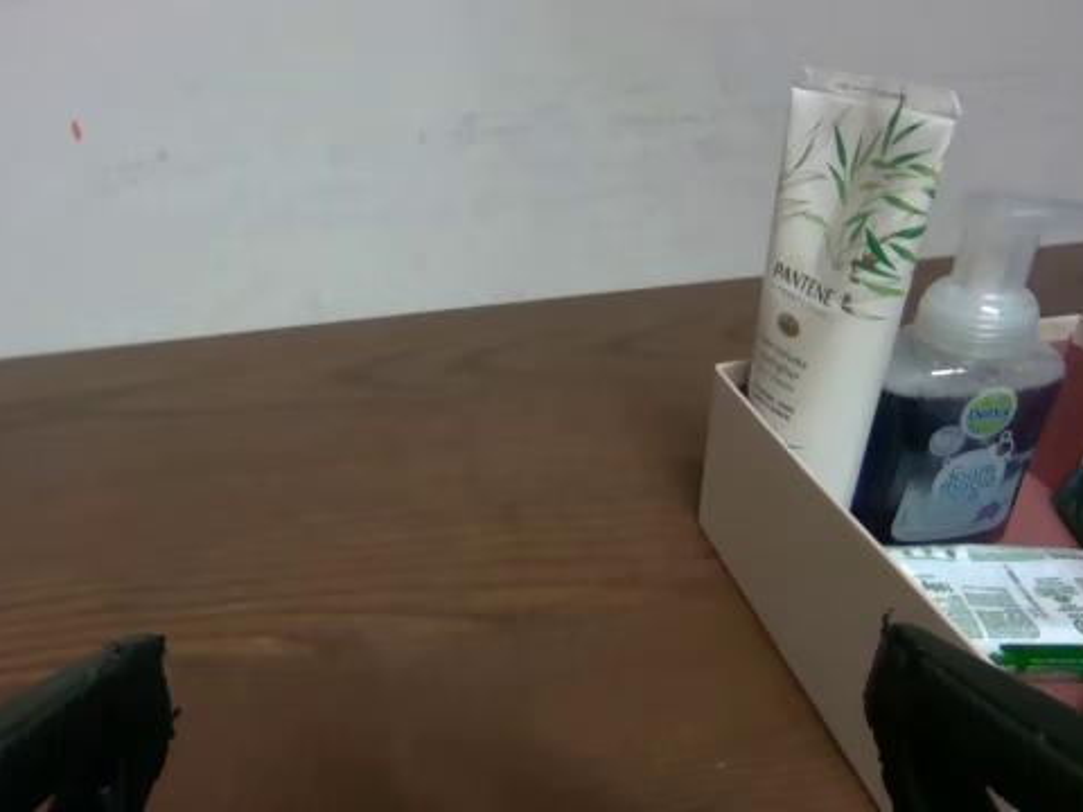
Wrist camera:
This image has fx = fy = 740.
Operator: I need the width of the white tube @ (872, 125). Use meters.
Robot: 0.051 m
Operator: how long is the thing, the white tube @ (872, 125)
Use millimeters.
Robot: 128 mm
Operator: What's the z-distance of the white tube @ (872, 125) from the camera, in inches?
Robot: 9.2 in
